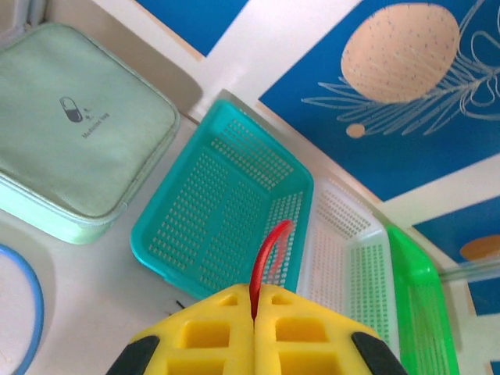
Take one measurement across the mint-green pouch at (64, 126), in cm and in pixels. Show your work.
Actual span ≈ 26.2 cm
Edge pixels: (6, 210), (113, 56)
Apparent span = √((113 − 6)² + (210 − 56)²) = 188 px
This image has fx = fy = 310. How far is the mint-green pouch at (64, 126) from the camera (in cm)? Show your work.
Distance from the camera = focal length × actual span ÷ apparent span = 310 × 26.2 ÷ 188 = 43.2 cm
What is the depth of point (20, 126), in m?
0.345
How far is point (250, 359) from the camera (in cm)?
5.7
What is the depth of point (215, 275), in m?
0.521
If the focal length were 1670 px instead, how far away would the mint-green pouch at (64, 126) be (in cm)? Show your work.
Distance from the camera = focal length × actual span ÷ apparent span = 1670 × 26.2 ÷ 188 = 232.7 cm
